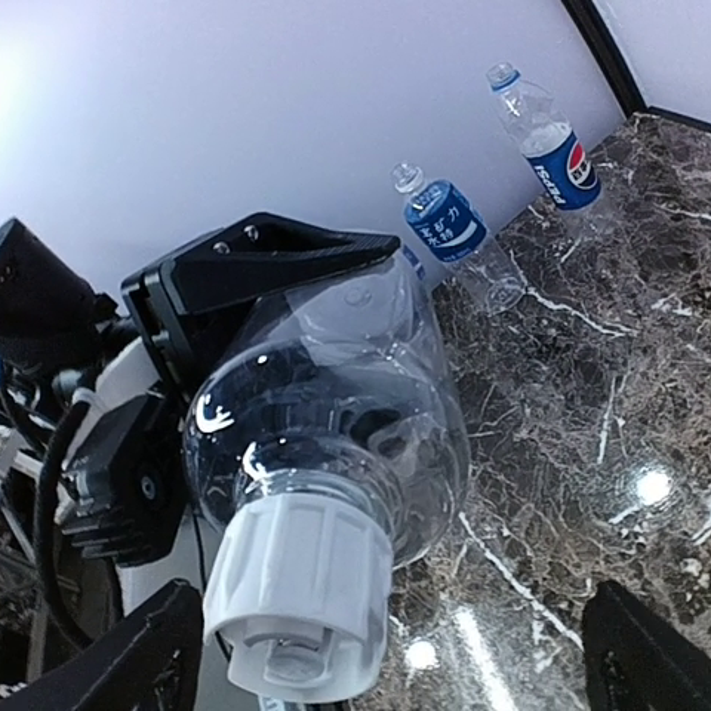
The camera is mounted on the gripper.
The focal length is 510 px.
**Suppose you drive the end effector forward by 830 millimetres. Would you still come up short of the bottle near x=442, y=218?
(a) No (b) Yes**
(a) No

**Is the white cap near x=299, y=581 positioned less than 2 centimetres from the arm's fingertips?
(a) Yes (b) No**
(b) No

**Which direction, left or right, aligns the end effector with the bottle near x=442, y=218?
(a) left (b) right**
(b) right

